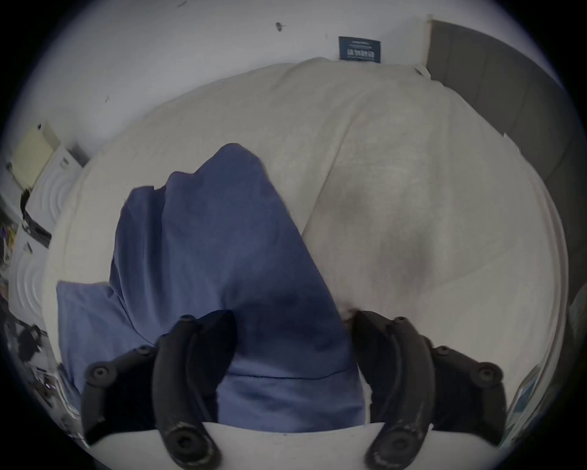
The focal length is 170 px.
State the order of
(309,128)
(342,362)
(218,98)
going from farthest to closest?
(218,98) → (309,128) → (342,362)

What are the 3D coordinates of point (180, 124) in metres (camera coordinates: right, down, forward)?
(-0.241, -0.238, 0.270)

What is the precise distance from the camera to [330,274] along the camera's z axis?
107mm

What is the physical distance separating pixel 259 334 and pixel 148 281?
0.12 meters

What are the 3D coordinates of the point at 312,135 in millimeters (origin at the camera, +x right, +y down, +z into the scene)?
(21, -109, 169)

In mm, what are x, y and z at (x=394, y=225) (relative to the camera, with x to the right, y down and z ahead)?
(75, -7, 115)

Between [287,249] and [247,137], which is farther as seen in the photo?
[247,137]

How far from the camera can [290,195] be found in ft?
0.45

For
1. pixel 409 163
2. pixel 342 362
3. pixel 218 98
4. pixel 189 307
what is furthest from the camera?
pixel 218 98

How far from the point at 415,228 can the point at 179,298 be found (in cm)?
19.5

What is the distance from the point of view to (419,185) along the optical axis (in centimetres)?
12.5

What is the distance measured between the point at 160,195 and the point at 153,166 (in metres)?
0.11

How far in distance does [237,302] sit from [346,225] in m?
0.09

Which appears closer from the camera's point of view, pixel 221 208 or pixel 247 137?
pixel 221 208

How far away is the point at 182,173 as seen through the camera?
166 mm

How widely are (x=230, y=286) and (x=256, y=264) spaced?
0.083 feet

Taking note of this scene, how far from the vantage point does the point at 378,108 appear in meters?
0.18

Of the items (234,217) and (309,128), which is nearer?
(234,217)

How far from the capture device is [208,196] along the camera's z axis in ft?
0.48

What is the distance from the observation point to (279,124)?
0.19 meters

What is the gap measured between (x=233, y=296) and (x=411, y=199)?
0.16 meters

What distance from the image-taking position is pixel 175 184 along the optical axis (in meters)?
0.16

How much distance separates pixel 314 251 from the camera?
0.377 feet
